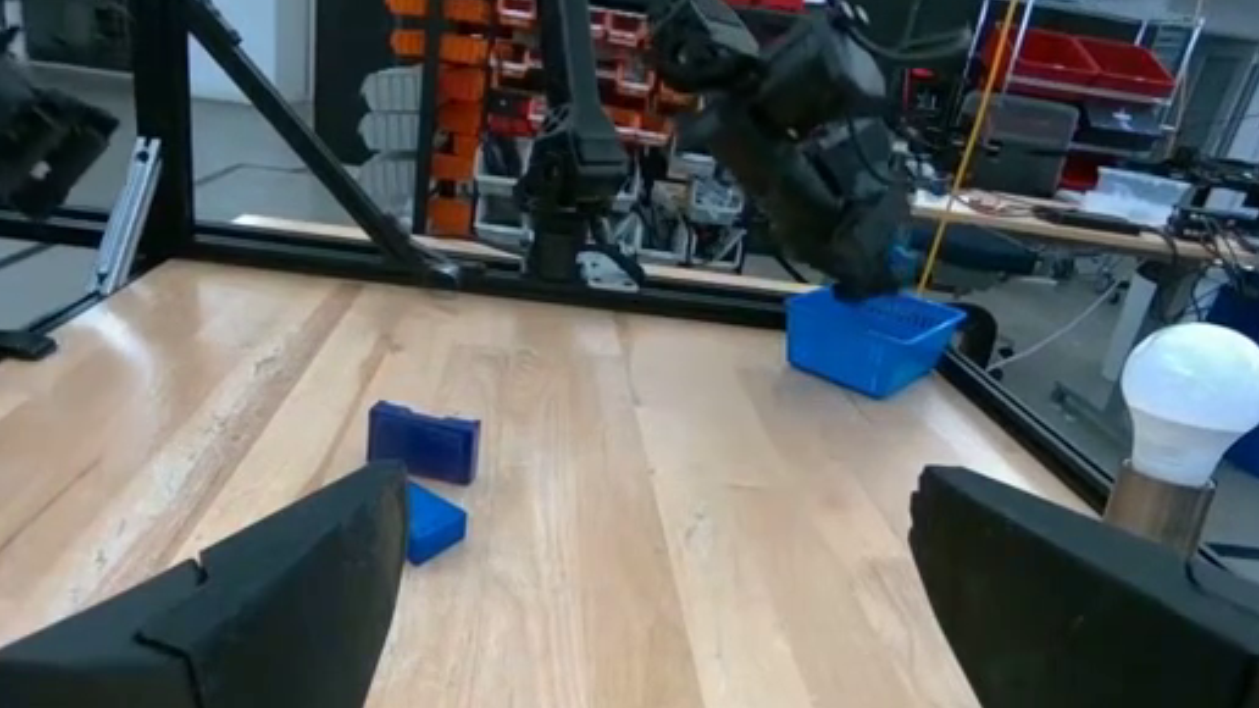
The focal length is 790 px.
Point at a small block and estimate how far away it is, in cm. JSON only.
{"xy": [425, 440], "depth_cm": 43.8}
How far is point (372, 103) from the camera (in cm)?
267.2
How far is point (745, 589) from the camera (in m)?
0.391
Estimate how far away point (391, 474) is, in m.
0.099
